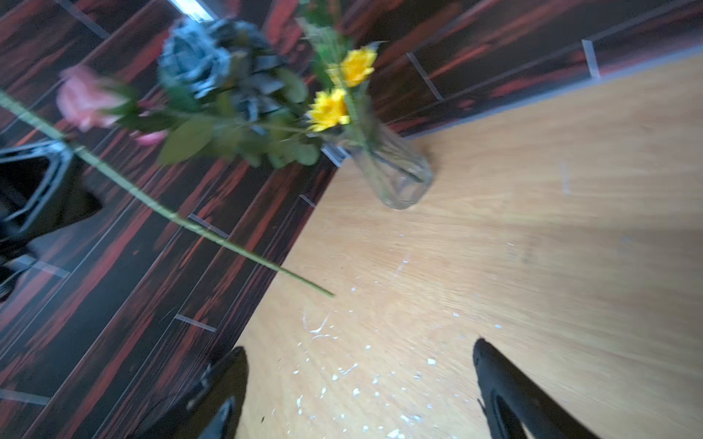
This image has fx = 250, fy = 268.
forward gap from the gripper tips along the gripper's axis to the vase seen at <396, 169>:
13.6 inches.
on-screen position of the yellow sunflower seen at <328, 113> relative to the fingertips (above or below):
Above.
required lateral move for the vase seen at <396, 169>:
Right.
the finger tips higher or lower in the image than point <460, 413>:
Higher.
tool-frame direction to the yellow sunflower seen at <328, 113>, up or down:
Up.
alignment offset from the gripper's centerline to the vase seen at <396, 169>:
2.6 inches to the right; 1.2 inches down.
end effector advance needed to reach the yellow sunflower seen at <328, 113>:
12.8 inches.
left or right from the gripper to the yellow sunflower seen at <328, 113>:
Left.
